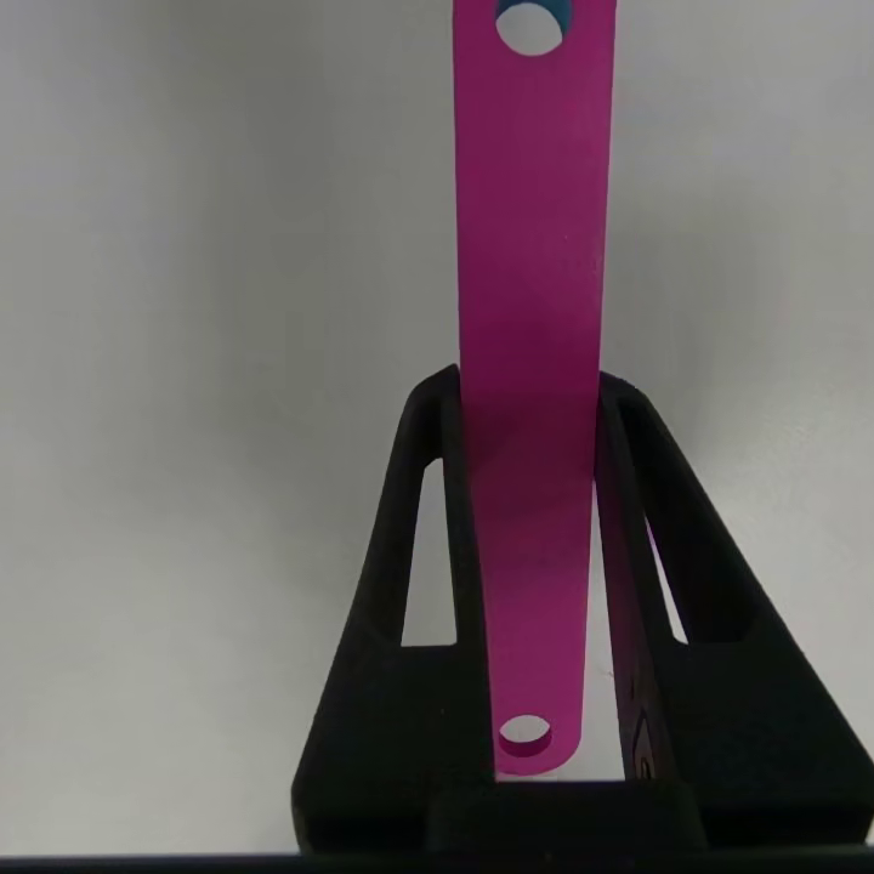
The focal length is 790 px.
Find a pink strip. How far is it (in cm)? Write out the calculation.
Location: (537, 243)
Opposite edges: (460, 389), (599, 389)
Size in pixels = 599 - 460 = 139 px
Actual size ≈ 2.0 cm
Distance from the camera = focal length * actual size / size in pixels = 790 * 2.0 / 139 = 11.4 cm
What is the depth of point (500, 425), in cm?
11.7
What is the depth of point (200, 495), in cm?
17.7
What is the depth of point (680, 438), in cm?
16.4
